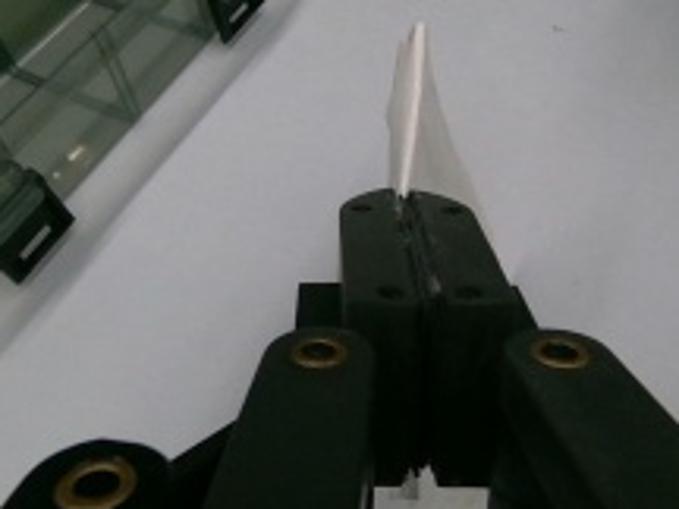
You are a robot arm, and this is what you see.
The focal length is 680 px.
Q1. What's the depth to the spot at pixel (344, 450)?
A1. I'd estimate 6.1 cm.

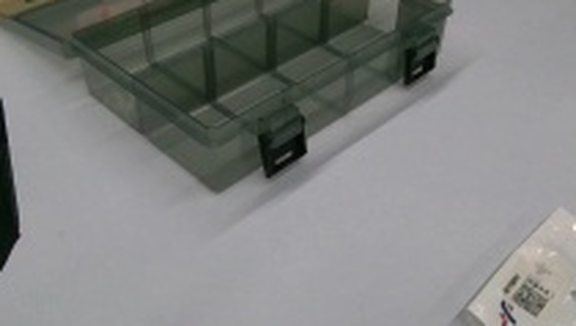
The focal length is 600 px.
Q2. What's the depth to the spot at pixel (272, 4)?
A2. I'd estimate 43.6 cm.

